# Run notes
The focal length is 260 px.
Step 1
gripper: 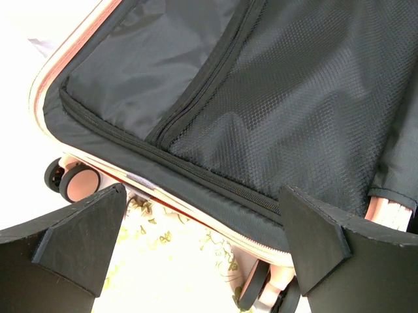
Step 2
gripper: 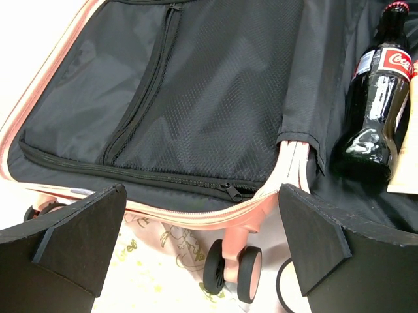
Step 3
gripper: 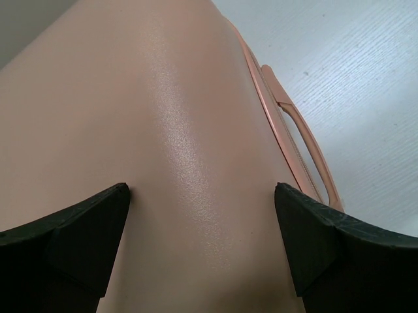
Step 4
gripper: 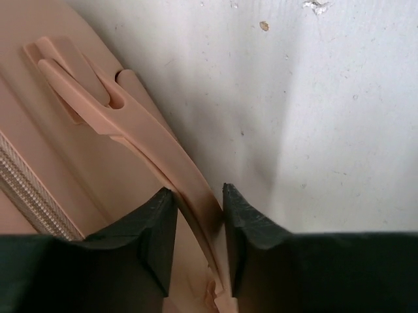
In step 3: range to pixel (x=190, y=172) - 0.146 m
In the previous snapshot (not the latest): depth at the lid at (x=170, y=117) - 0.156 m
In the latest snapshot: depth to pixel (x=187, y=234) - 0.171 m
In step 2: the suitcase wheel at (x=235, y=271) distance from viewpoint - 0.255 m
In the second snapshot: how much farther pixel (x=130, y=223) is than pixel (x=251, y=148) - 0.071 m
